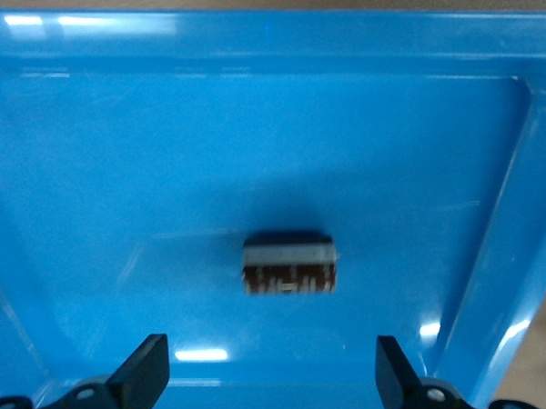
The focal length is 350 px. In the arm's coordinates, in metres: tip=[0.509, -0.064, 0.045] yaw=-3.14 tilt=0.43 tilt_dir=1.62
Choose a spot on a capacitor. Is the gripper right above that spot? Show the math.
Capacitor: at (289, 265)
Where the gripper would land: (274, 282)
Offset right in the image ≈ 0.010 m
Offset up in the image ≈ 0.030 m
Image right, in the arm's axes = (cos(yaw), sin(yaw)) = (cos(-3.14), sin(-3.14)) = (-1.000, -0.002)
Image up, in the arm's axes = (-sin(yaw), cos(yaw)) = (0.002, -1.000)
Move = offset right × image right + offset up × image up = 0.010 × (-1.000, -0.002) + 0.030 × (0.002, -1.000) = (-0.010, -0.030) m
Target = tip + move = (0.509, -0.064) + (-0.010, -0.030) = (0.499, -0.094) m
Distance to move = √((-0.010)² + (-0.030)²) = 0.032 m
Lined up (within 0.02 m)? 0.032 ≥ 0.02, so no
